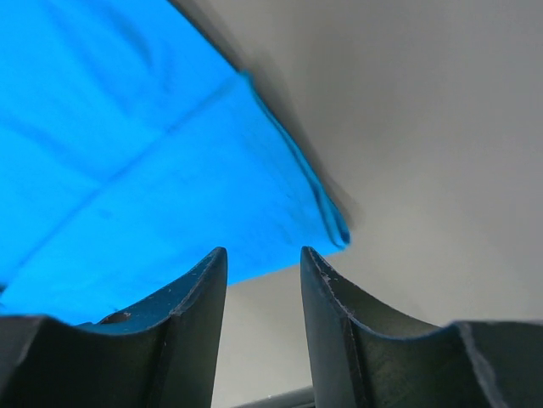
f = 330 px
Estimate depth: the hem at (127, 170).

Approx. 8.9 inches.

Find the distance between pixel (70, 97) and the hem at (127, 170).

Approx. 2.3 inches.

How far is pixel (265, 163) to pixel (34, 141)?

Approx. 7.3 inches.

Need depth of pixel (252, 254) from the camera.

Approx. 9.0 inches.

How much more distant from the viewpoint is pixel (390, 317) than pixel (103, 386)?

Approx. 1.2 inches.

How far would I have to move to get from pixel (103, 386) to pixel (422, 59) in a straight line?

Approx. 6.2 inches.

